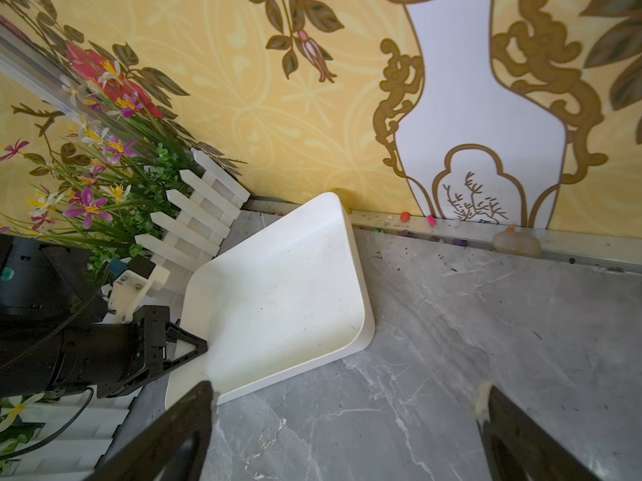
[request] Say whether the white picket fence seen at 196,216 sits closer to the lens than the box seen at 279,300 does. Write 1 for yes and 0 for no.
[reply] 0
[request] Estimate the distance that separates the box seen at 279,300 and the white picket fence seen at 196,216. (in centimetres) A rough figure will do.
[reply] 21 cm.
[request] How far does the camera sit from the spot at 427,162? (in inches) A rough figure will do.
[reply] 10 in.
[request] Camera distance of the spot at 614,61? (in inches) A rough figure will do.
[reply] 5 in.
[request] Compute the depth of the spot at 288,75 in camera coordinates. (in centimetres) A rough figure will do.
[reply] 25 cm.
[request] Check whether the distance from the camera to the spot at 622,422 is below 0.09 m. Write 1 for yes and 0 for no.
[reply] 0
